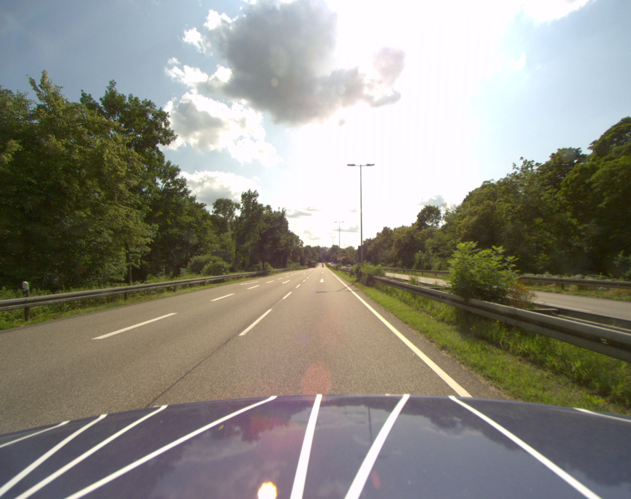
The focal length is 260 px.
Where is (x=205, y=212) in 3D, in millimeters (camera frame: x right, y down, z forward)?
(-16347, -5388, 39227)

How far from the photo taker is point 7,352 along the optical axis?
18.6ft

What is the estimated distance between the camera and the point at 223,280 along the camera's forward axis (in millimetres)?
25597

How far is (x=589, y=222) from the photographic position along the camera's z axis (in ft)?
88.6

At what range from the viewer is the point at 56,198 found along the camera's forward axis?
36.4ft

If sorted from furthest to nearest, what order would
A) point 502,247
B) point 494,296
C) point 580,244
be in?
1. point 580,244
2. point 502,247
3. point 494,296

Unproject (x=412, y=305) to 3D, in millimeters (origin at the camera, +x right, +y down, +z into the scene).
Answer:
(3134, 1835, 8230)

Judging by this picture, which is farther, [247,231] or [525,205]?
[247,231]

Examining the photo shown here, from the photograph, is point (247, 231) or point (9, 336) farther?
point (247, 231)

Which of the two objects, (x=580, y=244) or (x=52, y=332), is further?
(x=580, y=244)

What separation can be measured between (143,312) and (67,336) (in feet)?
11.0

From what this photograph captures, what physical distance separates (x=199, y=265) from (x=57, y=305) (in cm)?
2251

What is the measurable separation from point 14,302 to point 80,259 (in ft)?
21.2

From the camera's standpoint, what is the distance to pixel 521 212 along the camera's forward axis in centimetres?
2436

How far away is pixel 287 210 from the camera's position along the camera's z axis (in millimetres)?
45258

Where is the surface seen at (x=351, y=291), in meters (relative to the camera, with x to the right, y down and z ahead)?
(2.13, 2.51, 15.01)

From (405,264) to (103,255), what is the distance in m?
46.8

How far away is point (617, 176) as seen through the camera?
25262mm

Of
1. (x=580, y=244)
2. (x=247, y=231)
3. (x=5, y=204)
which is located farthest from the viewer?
(x=247, y=231)

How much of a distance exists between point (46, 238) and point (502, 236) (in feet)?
105

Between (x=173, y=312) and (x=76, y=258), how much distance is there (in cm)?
922

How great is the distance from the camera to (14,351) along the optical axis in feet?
18.8

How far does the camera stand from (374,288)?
1470 cm
